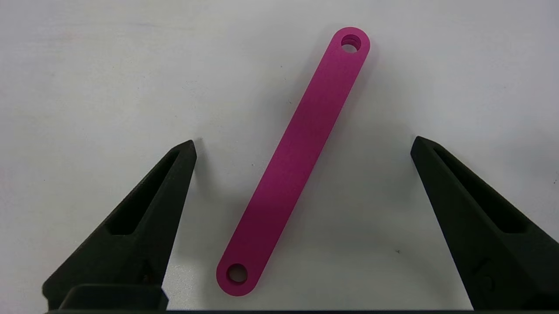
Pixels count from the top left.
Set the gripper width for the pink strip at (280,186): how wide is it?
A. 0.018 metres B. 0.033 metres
A

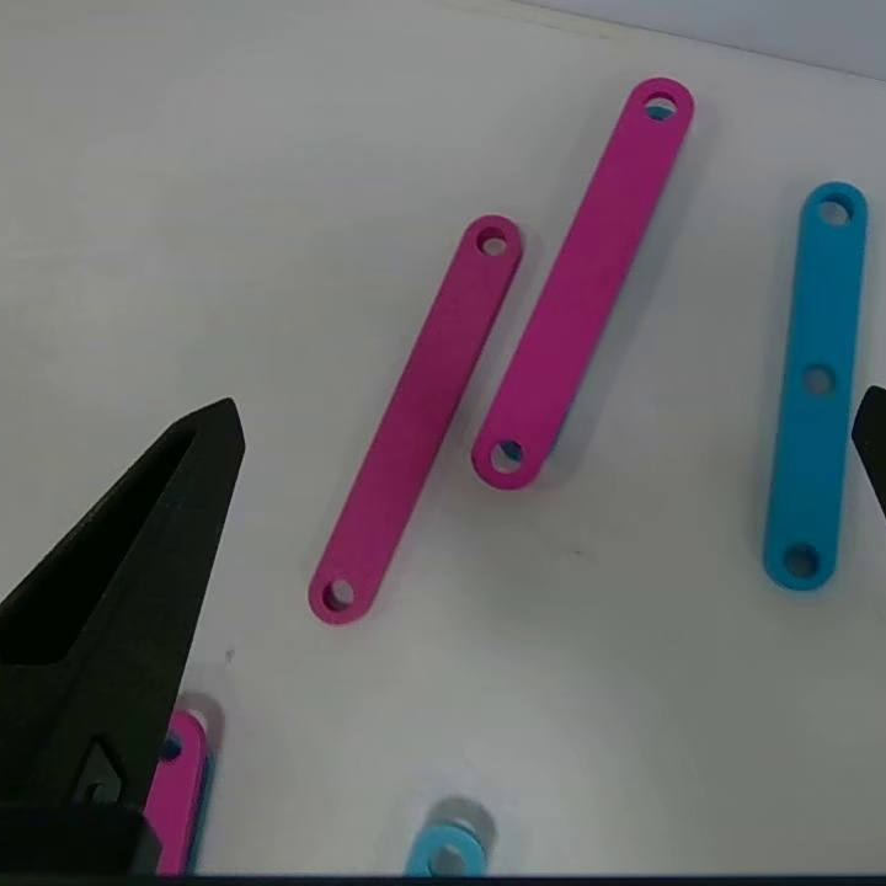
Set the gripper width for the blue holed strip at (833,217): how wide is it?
0.019 metres

